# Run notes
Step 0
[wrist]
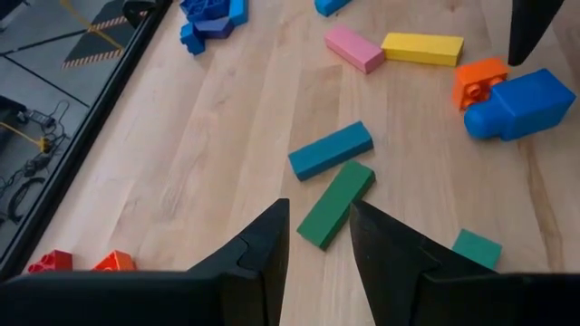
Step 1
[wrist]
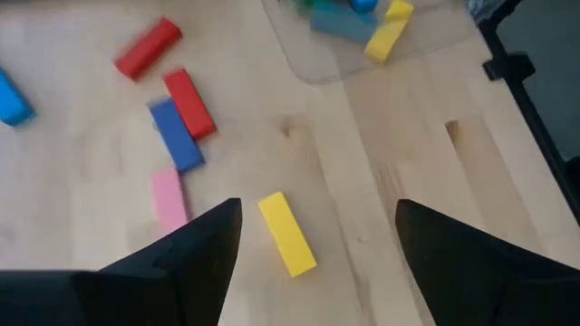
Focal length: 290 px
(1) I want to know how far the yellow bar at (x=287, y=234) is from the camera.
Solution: 258mm
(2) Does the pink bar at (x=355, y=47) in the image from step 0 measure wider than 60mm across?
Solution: no
